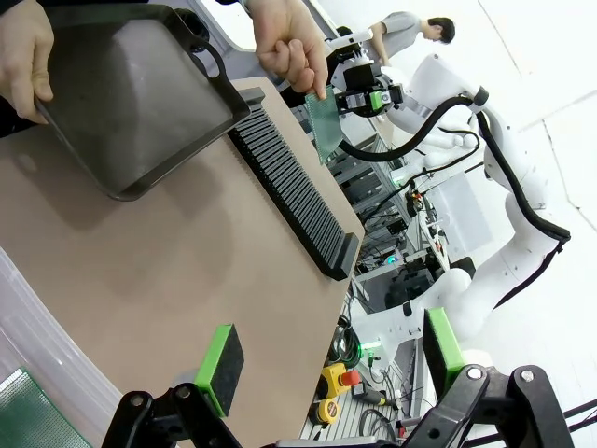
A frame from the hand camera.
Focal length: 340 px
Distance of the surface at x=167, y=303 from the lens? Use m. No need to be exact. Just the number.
0.41
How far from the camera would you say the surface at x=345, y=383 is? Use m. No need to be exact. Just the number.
0.77
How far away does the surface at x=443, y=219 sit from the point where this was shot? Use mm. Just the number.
2519
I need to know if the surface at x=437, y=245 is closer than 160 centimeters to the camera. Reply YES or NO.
NO.
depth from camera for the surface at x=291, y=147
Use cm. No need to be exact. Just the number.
89
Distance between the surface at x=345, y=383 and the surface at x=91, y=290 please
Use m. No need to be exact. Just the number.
0.64
